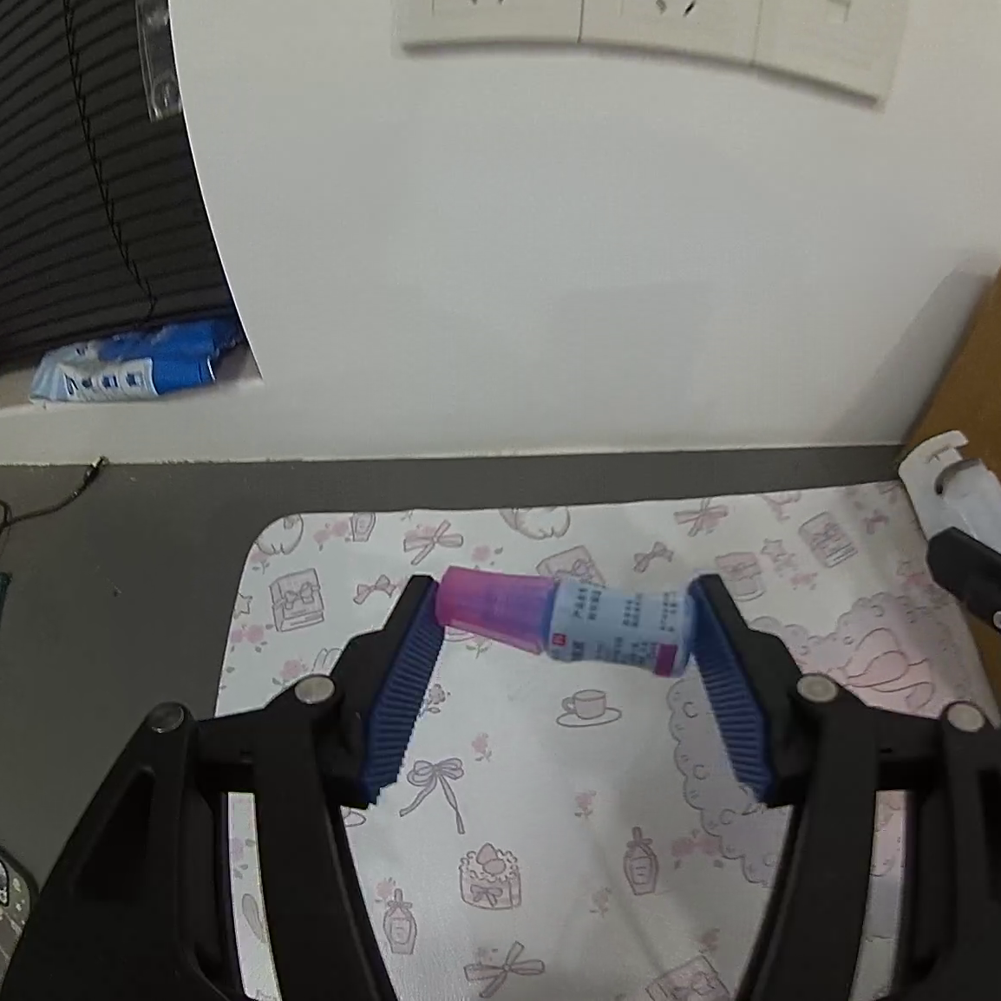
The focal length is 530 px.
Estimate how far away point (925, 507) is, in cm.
14.7
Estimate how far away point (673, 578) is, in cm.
34.3
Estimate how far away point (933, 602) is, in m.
0.326
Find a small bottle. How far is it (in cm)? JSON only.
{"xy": [565, 618], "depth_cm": 10.3}
